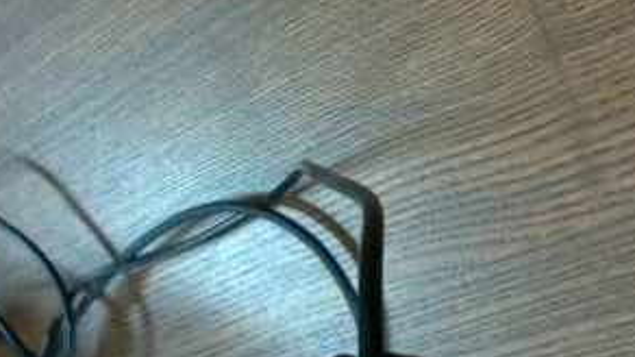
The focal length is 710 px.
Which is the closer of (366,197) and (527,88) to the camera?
(527,88)

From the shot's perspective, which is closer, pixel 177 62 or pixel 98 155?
pixel 177 62

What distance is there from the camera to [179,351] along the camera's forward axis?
0.27 metres

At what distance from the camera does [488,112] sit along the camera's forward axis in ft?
0.67

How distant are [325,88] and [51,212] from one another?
138 mm

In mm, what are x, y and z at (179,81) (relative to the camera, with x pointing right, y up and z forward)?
(-50, 36, 263)

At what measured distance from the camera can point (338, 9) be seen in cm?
22.8

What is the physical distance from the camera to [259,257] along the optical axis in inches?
9.83

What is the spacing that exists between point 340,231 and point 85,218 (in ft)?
0.38

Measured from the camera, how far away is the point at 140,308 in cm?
28.0

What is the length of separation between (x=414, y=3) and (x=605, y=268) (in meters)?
0.10

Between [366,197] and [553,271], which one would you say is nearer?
[553,271]

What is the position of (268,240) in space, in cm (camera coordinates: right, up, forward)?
(-1.6, -2.1, 24.8)

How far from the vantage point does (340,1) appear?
0.745ft

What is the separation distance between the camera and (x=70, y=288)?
299 mm

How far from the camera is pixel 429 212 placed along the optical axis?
8.51 inches

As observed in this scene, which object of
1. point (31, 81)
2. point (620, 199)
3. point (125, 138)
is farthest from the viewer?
point (31, 81)

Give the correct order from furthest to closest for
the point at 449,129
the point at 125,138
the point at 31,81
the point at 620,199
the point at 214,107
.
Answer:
the point at 31,81
the point at 125,138
the point at 214,107
the point at 449,129
the point at 620,199

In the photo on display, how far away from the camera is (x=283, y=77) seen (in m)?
0.24

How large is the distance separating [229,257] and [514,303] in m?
0.10

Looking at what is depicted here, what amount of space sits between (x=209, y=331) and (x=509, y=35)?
149mm

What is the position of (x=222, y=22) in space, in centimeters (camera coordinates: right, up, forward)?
(-3.3, 5.5, 25.2)

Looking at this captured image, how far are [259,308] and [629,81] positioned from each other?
143 millimetres
